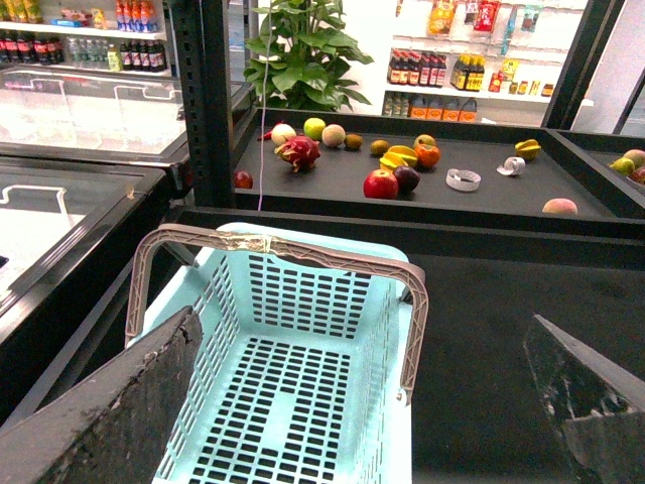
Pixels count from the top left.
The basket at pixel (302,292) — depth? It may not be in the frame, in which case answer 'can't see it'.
Approx. 64.4 cm
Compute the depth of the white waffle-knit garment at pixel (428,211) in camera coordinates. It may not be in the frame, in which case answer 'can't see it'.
can't see it
